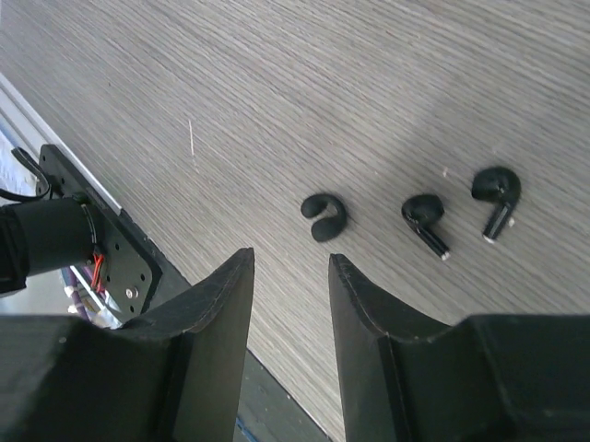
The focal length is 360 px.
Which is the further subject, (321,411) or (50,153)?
(50,153)

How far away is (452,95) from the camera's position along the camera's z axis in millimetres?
154

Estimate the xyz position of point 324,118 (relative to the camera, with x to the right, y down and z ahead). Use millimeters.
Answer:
(15, -54, 189)

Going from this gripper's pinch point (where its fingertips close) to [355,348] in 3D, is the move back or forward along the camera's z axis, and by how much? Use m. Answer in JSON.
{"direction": "back", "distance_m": 0.067}

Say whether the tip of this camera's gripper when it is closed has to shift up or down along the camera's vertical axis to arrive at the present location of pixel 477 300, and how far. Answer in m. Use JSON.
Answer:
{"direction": "down", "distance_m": 0.018}

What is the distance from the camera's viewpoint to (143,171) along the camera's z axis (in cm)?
28.5

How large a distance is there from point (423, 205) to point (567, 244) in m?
0.056

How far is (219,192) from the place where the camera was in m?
0.242

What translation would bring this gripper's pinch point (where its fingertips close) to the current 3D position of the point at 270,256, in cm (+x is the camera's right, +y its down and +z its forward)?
(-1.3, 0.5, 7.8)

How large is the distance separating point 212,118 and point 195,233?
84 millimetres

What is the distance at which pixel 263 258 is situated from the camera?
0.231m

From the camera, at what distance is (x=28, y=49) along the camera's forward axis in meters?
0.357

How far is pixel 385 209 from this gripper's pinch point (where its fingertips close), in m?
0.061

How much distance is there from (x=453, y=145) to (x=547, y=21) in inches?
2.10

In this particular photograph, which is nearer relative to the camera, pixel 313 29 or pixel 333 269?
pixel 333 269

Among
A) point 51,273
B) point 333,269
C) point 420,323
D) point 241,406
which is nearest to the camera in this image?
point 420,323

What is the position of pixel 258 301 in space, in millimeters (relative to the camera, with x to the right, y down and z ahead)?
(-25, 54, 240)

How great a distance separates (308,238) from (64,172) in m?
0.267

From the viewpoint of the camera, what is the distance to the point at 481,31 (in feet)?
0.470

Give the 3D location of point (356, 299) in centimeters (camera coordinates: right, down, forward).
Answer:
(1.5, 2.0, 9.3)

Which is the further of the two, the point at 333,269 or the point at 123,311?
the point at 123,311

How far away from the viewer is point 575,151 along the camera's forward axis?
0.134 metres

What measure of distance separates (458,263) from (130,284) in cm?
26.5

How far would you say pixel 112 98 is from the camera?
29.2 cm

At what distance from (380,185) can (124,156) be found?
0.220 m

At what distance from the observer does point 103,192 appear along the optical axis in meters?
0.325

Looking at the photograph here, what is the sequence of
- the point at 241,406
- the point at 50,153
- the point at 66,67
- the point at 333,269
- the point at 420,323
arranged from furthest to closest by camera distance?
the point at 50,153 → the point at 66,67 → the point at 241,406 → the point at 333,269 → the point at 420,323
